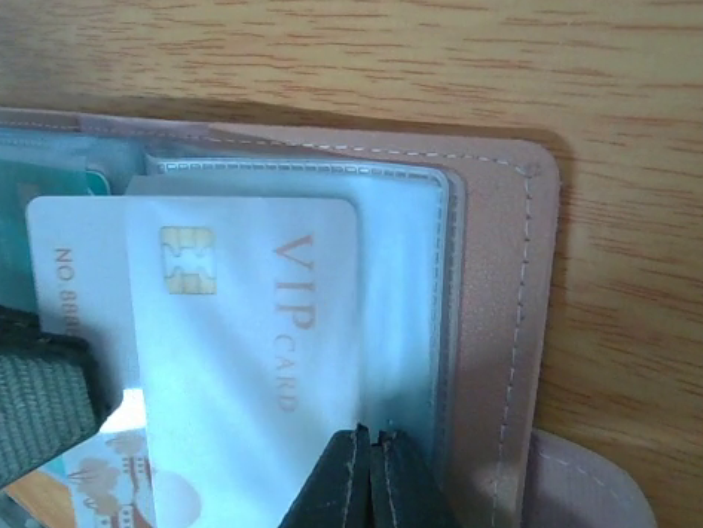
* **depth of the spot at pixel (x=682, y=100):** 0.063m
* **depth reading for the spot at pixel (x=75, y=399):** 0.099m
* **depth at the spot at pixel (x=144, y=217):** 0.095m
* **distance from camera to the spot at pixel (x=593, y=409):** 0.078m
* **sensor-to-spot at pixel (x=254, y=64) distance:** 0.098m
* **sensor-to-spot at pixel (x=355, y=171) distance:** 0.085m
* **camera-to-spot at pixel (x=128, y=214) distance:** 0.095m
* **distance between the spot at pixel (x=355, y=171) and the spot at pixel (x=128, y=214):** 0.039m
